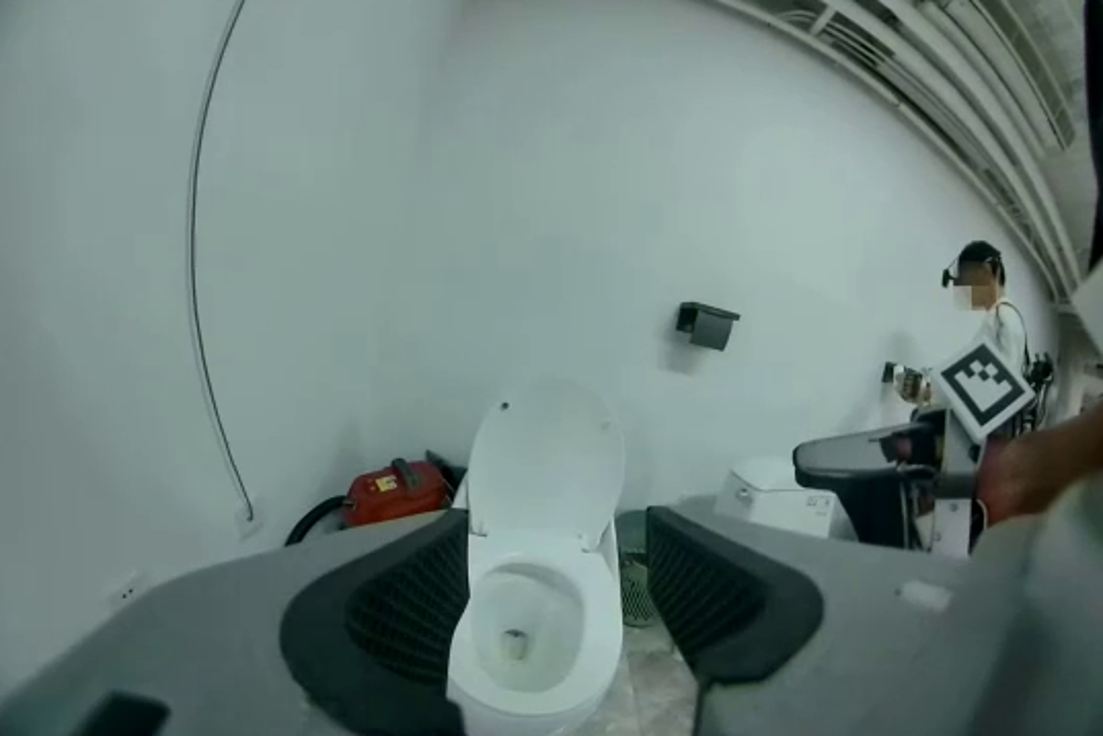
<question>the lid at (547,451) how wide</question>
<answer>Around 37.1 centimeters.</answer>
